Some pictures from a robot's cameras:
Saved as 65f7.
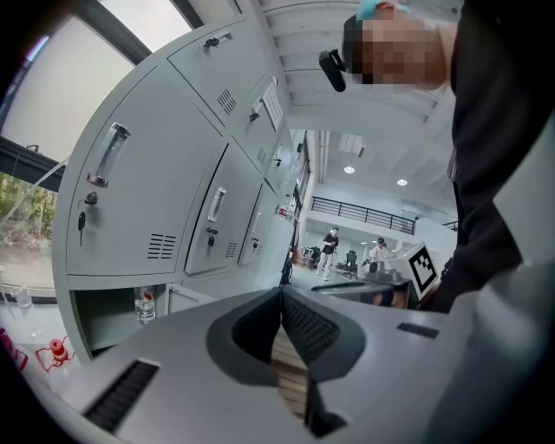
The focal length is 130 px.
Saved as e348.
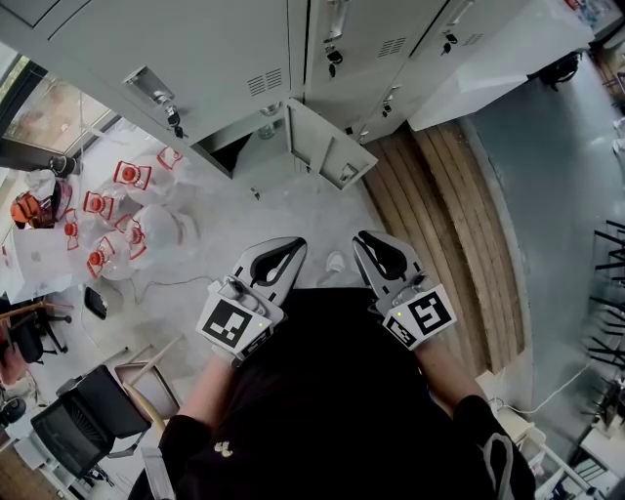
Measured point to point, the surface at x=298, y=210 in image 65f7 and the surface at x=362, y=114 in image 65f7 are 387 centimetres apart.
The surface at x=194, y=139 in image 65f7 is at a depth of 26 centimetres.
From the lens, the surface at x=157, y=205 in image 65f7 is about 22 centimetres away.
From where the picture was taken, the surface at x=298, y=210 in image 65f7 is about 495 centimetres away.
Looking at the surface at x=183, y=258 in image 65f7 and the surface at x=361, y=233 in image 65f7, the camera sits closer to the surface at x=183, y=258 in image 65f7.
